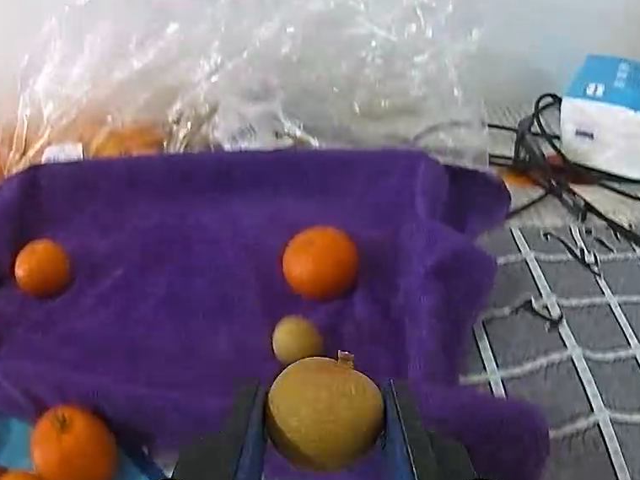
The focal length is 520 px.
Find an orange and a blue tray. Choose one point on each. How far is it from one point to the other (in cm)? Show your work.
Orange: pixel (320, 263), depth ~ 27.4 cm
Blue tray: pixel (14, 449), depth ~ 22.8 cm
Gap across the image ~ 19.0 cm
Depth gap = 27.4 - 22.8 = 4.6 cm
Total distance = sqrt(gap across the image**2 + depth gap**2) = sqrt(19.0**2 + 4.6**2) = 19.5 cm
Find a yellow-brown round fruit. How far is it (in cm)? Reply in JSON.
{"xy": [325, 421], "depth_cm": 10.3}
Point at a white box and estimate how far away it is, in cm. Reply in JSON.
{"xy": [613, 120], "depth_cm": 33.9}
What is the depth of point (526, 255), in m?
0.29
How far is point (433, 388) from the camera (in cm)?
19.5
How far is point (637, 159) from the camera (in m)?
0.34
